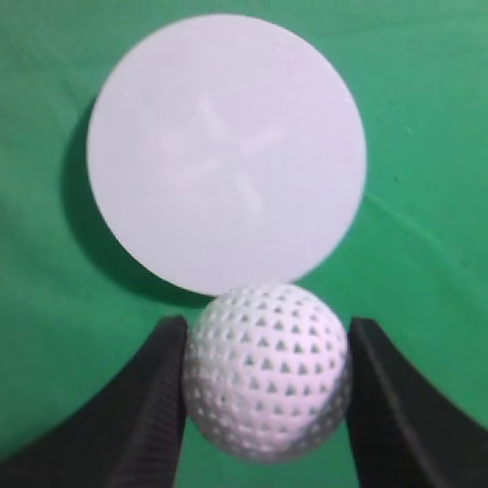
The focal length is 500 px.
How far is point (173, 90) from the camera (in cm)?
21.5
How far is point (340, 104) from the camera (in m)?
0.216
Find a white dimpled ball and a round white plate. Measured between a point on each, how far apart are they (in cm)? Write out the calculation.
White dimpled ball: pixel (267, 360), depth ~ 9.9 cm
Round white plate: pixel (227, 146), depth ~ 21.7 cm
Difference across the image ~ 6.3 cm
Depth difference = 21.7 - 9.9 = 11.8 cm
Distance = sqrt(difference across the image**2 + depth difference**2) = sqrt(6.3**2 + 11.8**2) = 13.4 cm
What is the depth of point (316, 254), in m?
0.217
